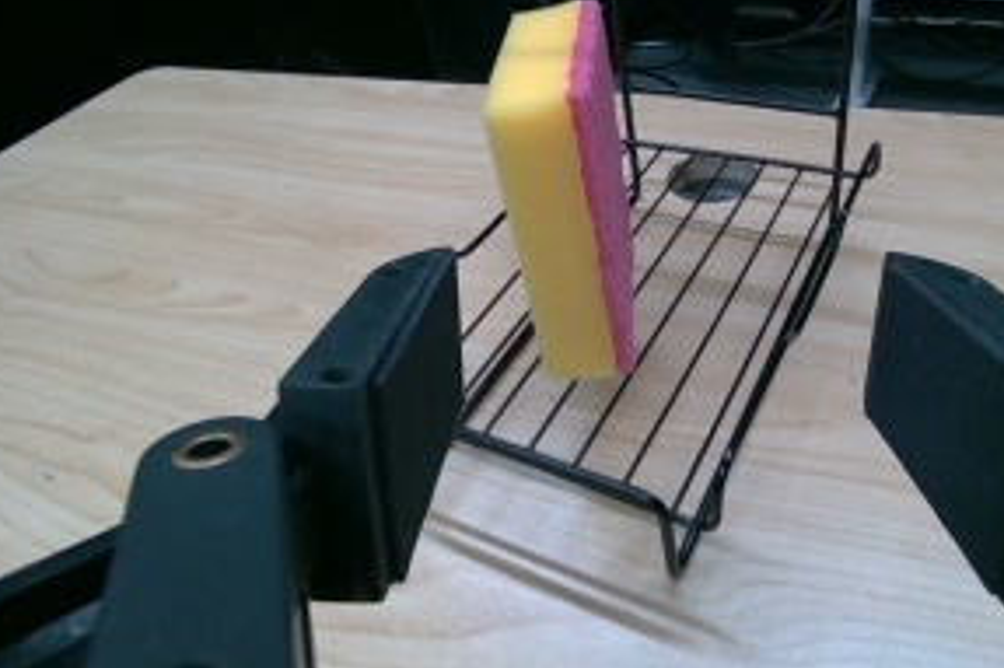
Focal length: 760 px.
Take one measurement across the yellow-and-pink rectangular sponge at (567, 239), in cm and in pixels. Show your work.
True size ≈ 12.3 cm
Opposite edges: (536, 11), (586, 378)
Size in pixels = sqrt((586 - 536)^2 + (378 - 11)^2) = 370 px
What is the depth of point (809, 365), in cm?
30.5
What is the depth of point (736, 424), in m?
0.289
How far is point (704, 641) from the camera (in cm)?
22.9
